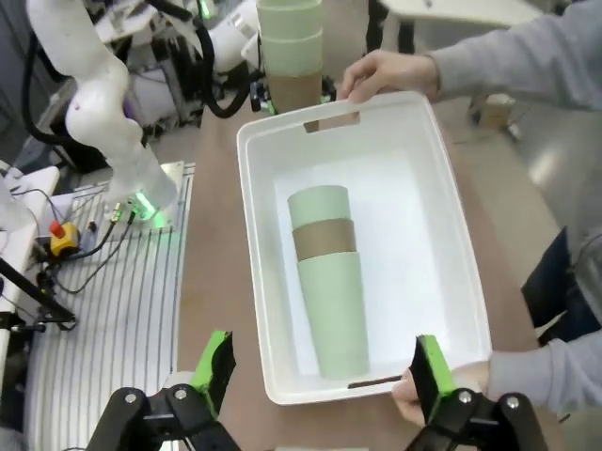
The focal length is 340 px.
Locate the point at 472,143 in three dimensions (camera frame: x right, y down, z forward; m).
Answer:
(1.165, -0.639, 2.026)

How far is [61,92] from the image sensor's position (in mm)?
3413

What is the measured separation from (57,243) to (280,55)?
31.02 inches

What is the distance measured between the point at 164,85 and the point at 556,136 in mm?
3033

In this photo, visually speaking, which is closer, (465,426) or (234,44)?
(465,426)

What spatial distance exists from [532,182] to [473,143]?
488 millimetres

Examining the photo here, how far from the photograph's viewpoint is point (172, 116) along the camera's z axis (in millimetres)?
2339

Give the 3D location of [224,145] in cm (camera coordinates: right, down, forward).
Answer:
(-18.5, -22.3, 77.9)

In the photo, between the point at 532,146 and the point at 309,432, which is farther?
the point at 532,146

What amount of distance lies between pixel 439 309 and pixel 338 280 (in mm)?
136

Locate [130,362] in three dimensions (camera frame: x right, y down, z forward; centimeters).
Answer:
(-37.4, 27.4, 63.8)

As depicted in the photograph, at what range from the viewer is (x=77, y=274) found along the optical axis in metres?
0.77

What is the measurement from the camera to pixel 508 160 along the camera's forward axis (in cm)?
192.6

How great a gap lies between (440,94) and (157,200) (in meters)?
0.72

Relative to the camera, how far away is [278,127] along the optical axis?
408 mm

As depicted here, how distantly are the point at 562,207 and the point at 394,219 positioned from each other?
6.589ft

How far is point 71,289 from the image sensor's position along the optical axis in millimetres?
743

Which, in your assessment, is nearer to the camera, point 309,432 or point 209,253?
point 309,432

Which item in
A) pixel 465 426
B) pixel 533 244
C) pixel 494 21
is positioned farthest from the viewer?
pixel 533 244

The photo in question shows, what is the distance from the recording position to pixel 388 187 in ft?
1.40

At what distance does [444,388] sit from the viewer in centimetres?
9.1

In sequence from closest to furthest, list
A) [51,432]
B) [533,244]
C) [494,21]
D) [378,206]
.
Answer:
[378,206], [51,432], [494,21], [533,244]

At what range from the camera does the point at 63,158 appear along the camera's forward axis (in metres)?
2.01
